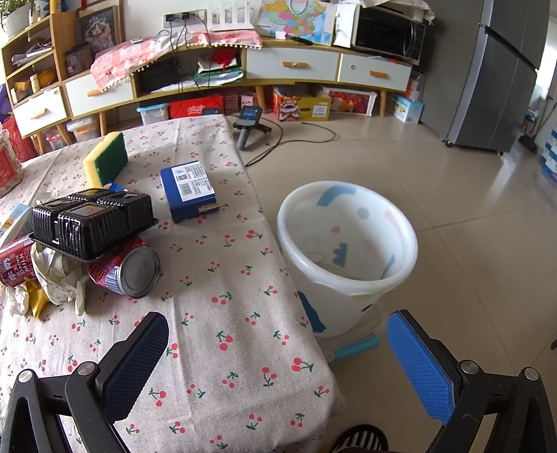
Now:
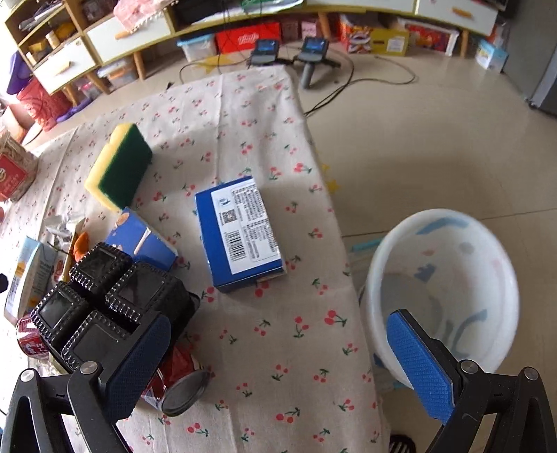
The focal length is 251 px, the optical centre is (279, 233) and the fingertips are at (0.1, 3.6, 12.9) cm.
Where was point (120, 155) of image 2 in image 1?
[111, 149]
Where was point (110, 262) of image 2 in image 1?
[100, 192]
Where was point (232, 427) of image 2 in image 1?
[174, 314]
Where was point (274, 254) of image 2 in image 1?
[210, 191]
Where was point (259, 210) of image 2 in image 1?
[202, 173]
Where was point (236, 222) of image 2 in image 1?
[186, 179]
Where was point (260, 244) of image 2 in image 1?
[201, 187]
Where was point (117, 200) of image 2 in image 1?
[103, 178]
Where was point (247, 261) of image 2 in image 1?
[192, 195]
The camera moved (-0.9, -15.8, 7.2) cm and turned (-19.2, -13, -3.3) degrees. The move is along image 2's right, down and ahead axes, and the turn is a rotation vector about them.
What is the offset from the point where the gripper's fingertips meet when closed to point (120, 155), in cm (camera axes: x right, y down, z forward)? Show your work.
In image 1: (111, 149)
Lens distortion: too large to triangulate
Depth ≈ 21.3 cm
Right of the camera ≈ -16.5 cm
Down from the camera ≈ -8.1 cm
From the fingertips = (right, down, depth) - fingertips = (-16.5, -8.1, 21.3) - (0.1, 3.6, 12.9) = (-16.6, -11.7, 8.4) cm
Would closing now pinch that exact spot? no
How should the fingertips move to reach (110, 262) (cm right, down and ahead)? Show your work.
In image 1: (100, 192)
Lens distortion: too large to triangulate
Depth ≈ 16.2 cm
Right of the camera ≈ -13.1 cm
Down from the camera ≈ 2.3 cm
From the fingertips = (right, down, depth) - fingertips = (-13.1, 2.3, 16.2) - (0.1, 3.6, 12.9) = (-13.2, -1.3, 3.3) cm
Would closing now pinch that exact spot? no
